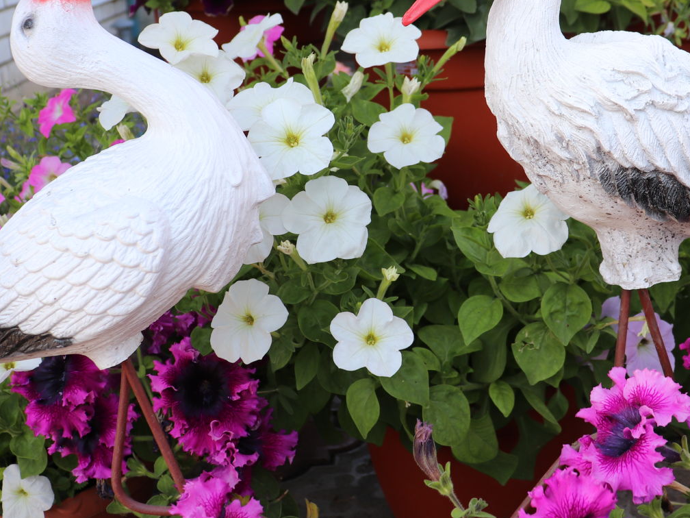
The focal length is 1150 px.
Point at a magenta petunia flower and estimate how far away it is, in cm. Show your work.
Pixel: (205, 400)
Endpoints: (172, 346), (235, 438)
Span in the image = √((235 − 172)² + (438 − 346)²) = 112 px
True span ≈ 8.1 cm
Depth = focal length × true span / span in the image = 1150 × 8.1 / 112 = 83.2 cm
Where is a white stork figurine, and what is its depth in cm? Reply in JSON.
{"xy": [96, 204], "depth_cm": 67.1}
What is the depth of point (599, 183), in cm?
72.7
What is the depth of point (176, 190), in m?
0.687
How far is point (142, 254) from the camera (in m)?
0.663
